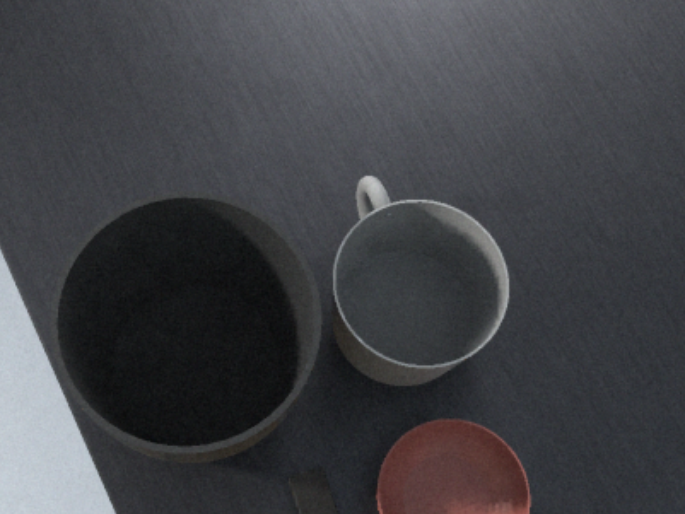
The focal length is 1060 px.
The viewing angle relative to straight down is 19°.
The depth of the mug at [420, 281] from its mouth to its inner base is 6.8 cm.
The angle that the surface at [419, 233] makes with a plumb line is 4°.
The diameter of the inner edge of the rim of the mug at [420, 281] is 9.2 cm.
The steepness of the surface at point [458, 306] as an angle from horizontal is 1°.
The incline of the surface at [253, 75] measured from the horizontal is 0°.
